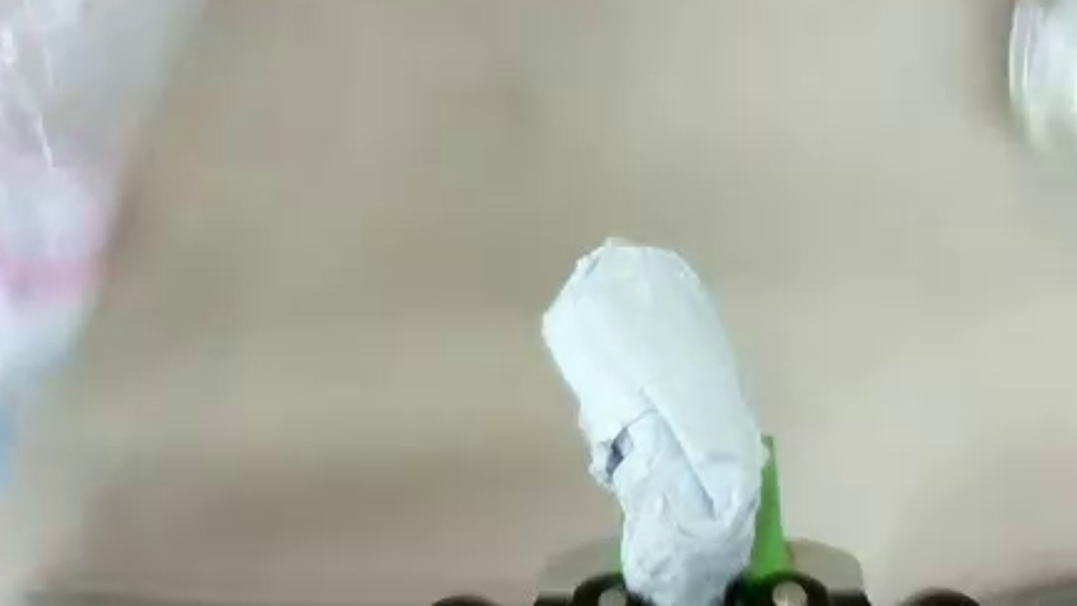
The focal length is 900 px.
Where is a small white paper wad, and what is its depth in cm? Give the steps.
Pixel: (651, 430)
Opposite edges: (604, 244), (725, 595)
Apparent size = √((725 − 604)² + (595 − 244)²) = 371 px
True size ≈ 5.1 cm
Depth = focal length × true size ÷ apparent size = 900 × 5.1 ÷ 371 = 12.4 cm
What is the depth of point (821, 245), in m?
0.21
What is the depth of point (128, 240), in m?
0.20
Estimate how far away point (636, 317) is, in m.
0.12
